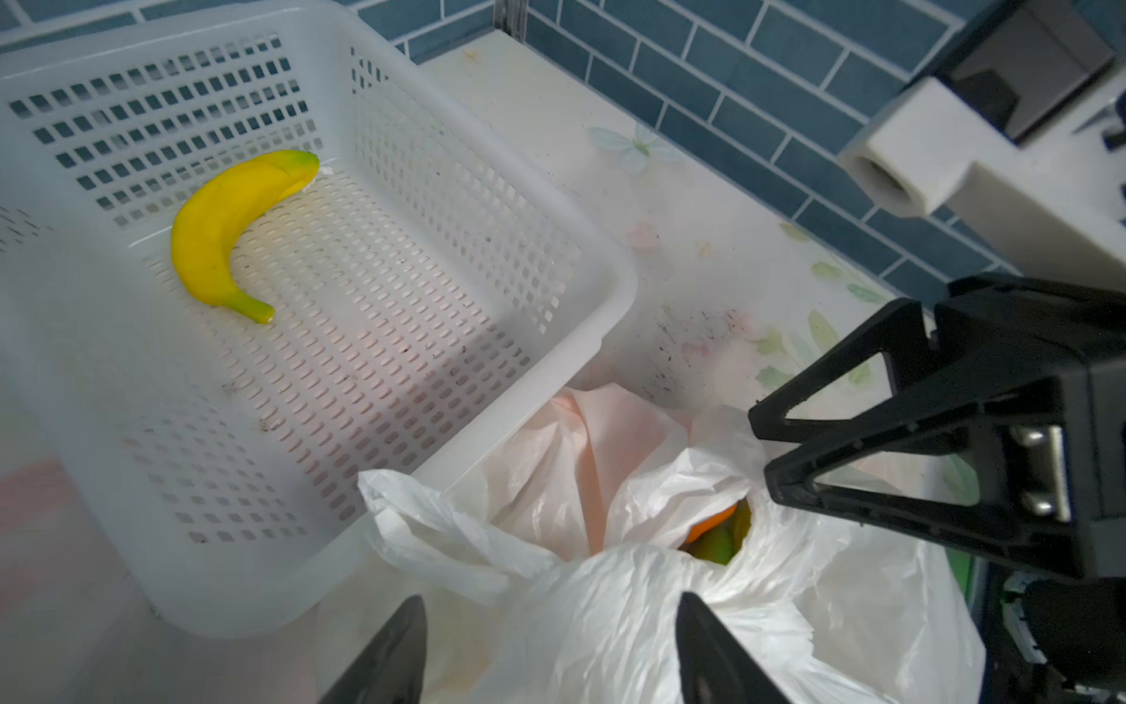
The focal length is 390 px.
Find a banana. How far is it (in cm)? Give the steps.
Pixel: (255, 184)
Opposite edges: (213, 304), (258, 156)
Apparent span = √((258 - 213)² + (304 - 156)²) = 155 px
Actual span ≈ 12.3 cm
Depth = focal length · actual span / apparent span = 390 · 12.3 / 155 = 30.9 cm
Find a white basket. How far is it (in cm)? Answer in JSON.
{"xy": [447, 289], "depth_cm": 33.4}
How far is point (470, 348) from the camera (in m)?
0.315
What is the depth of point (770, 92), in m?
0.449
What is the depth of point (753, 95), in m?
0.461
